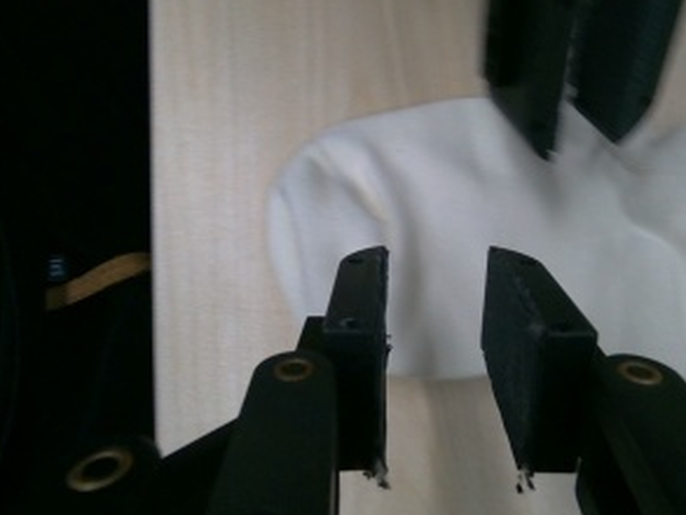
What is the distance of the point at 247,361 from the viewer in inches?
6.18

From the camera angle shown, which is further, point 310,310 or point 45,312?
point 45,312

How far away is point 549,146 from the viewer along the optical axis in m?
0.116

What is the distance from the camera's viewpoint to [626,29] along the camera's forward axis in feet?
0.352

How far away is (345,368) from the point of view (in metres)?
0.073

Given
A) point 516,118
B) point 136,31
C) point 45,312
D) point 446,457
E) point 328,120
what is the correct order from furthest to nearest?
point 136,31
point 45,312
point 328,120
point 446,457
point 516,118

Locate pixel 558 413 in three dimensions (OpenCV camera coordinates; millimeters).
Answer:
(31, 22, 71)

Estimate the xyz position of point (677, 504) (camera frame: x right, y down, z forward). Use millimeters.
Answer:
(32, 24, 46)

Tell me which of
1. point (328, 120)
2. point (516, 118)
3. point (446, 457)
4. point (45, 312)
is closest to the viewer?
point (516, 118)

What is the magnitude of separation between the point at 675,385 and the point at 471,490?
0.314ft

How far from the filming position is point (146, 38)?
285mm

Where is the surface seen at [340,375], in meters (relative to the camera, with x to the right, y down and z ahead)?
(0.000, 0.017, 0.074)

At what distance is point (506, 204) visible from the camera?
0.157m

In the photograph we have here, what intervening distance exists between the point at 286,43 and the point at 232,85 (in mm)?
24

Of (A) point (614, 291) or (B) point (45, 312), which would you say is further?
(B) point (45, 312)

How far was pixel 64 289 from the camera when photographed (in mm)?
269

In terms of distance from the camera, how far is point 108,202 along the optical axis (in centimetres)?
27.5

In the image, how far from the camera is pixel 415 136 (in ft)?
0.538

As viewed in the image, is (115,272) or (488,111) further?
(115,272)

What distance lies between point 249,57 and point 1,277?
0.161 meters

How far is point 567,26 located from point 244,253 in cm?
11.0

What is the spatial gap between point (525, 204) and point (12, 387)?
0.232 meters
